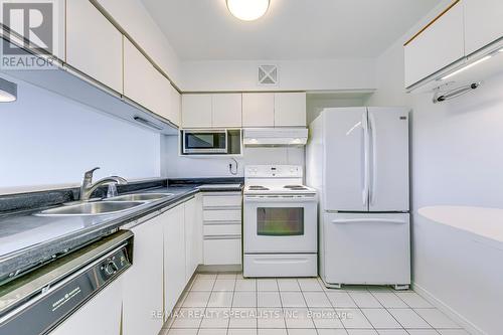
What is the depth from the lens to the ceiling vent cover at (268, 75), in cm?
271.5
